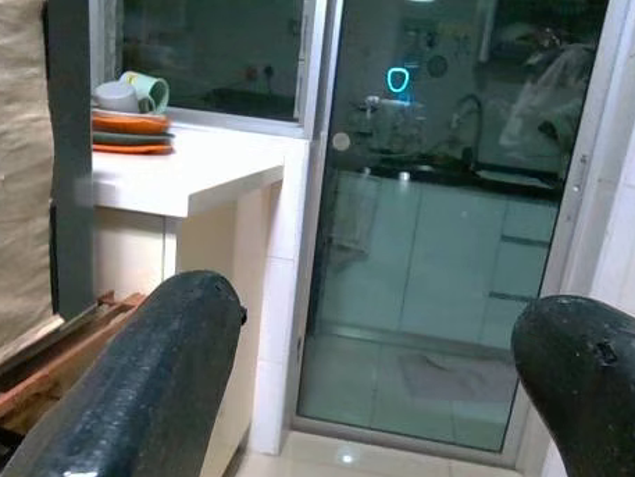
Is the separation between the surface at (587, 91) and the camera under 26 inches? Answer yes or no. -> no
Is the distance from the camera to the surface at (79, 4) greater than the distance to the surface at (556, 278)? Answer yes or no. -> no
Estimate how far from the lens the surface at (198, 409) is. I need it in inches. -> Roughly 3.0 inches.
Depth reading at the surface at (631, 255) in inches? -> Roughly 43.1 inches.
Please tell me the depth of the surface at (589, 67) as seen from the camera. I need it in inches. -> Estimated at 45.5 inches.
